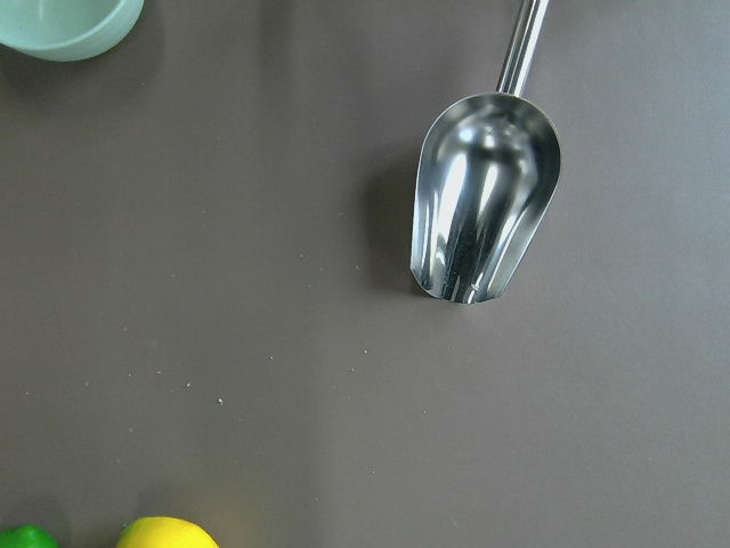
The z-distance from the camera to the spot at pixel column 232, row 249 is 0.401 m.
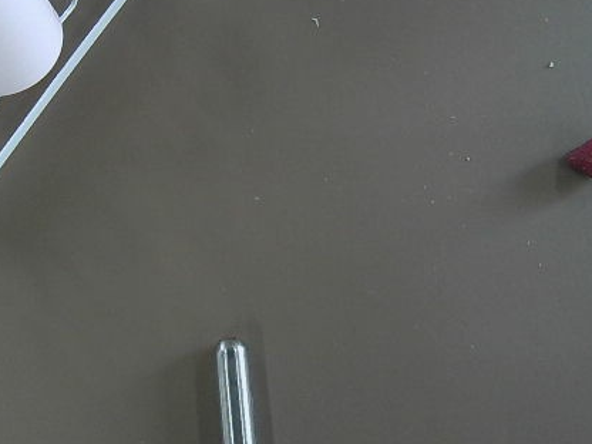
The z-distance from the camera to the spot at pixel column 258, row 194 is 0.469 m.
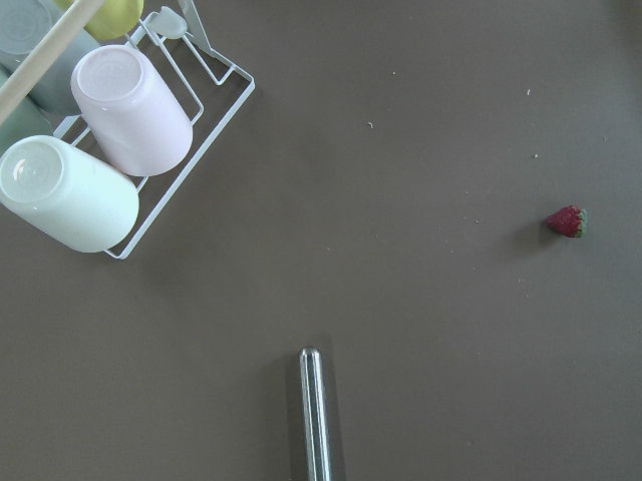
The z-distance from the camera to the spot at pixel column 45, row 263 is 0.459 m.
